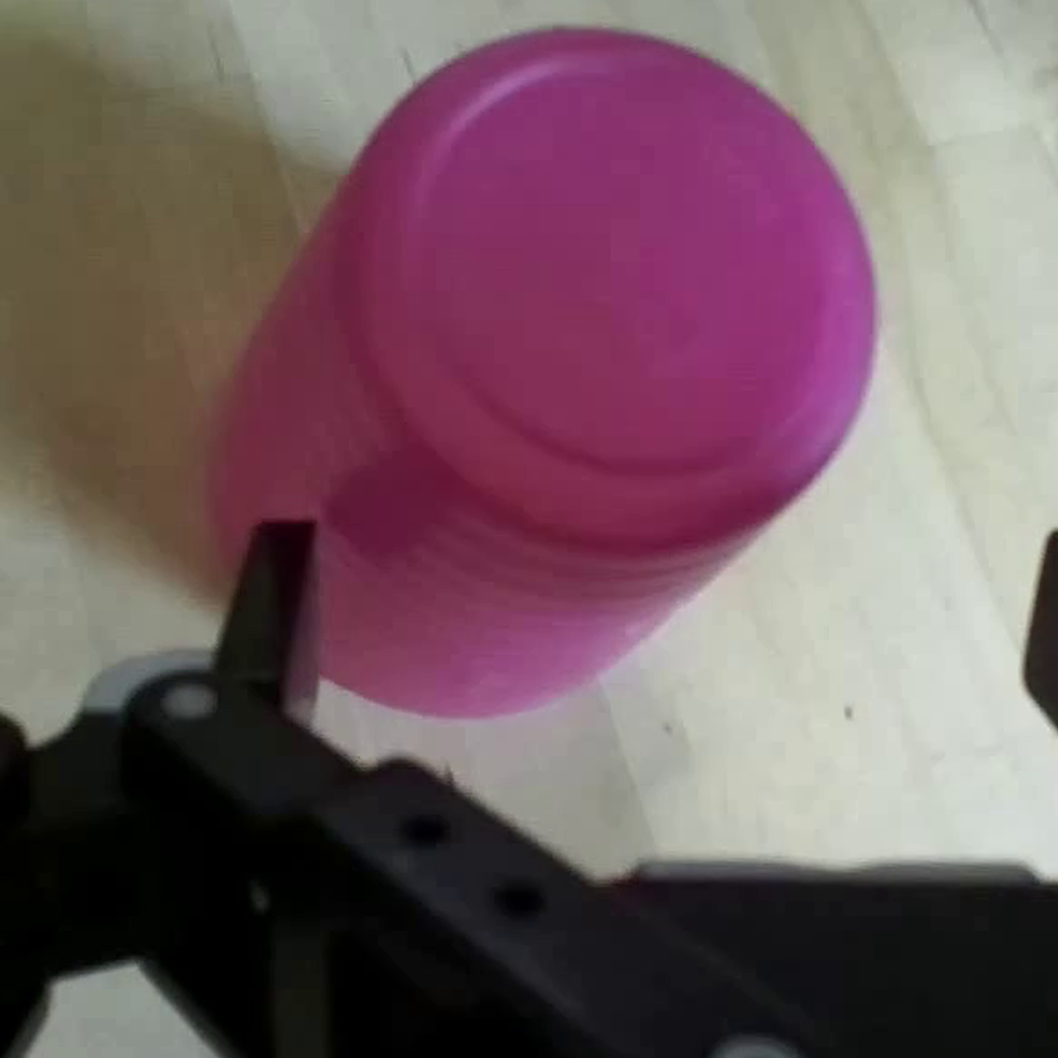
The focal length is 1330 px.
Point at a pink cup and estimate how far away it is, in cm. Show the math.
Pixel: (609, 277)
Endpoints: (349, 172), (720, 569)
Size in the image = sqrt((720 - 349)**2 + (569 - 172)**2) = 543 px
Real size ~ 5.8 cm
Depth = focal length * real size / size in the image = 1330 * 5.8 / 543 = 14.2 cm
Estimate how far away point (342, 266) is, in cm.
14.1
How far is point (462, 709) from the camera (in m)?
0.196
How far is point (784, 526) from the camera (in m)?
0.221
